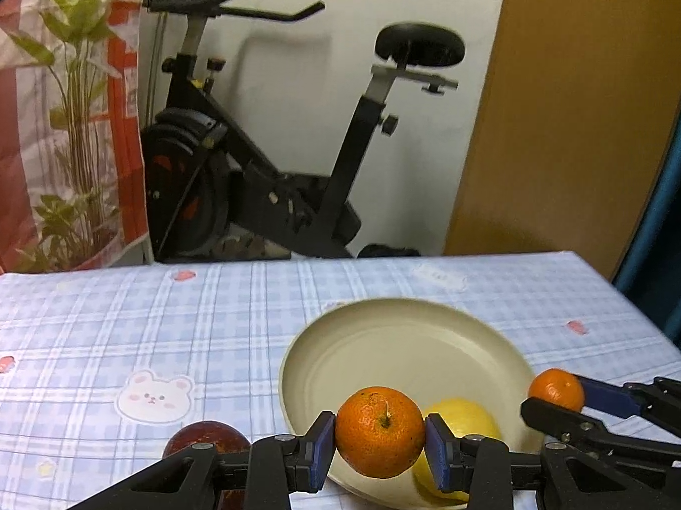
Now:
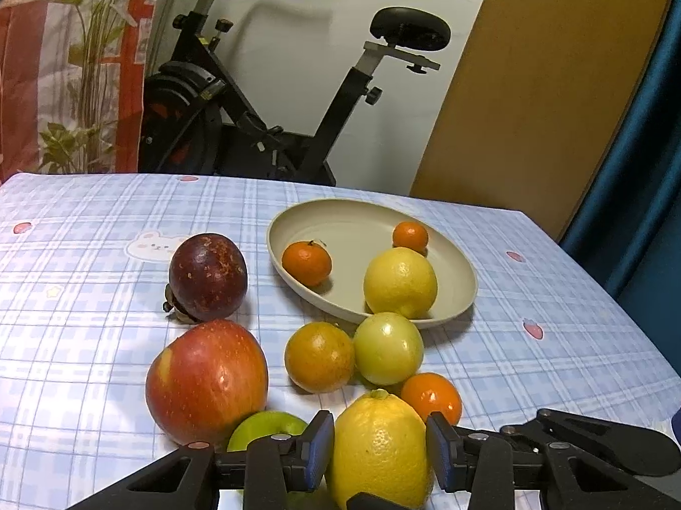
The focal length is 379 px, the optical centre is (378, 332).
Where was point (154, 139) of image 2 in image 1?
[162, 193]
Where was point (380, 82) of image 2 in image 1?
[394, 110]
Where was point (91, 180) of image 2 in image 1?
[75, 287]
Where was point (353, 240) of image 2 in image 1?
[388, 356]
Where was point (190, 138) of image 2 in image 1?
[199, 190]
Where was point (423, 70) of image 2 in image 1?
[440, 90]
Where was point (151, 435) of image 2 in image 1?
out of view
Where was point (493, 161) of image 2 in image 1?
[536, 197]
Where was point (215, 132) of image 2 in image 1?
[223, 182]
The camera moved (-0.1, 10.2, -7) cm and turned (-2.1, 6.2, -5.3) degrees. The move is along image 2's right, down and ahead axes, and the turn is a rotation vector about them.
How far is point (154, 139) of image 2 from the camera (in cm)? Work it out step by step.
In image 1: (162, 193)
Lens distortion: too large to triangulate
Depth by eye ≈ 97.6 cm
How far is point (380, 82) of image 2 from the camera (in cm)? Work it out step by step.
In image 1: (394, 110)
Lens distortion: too large to triangulate
Depth by eye ≈ 108.8 cm
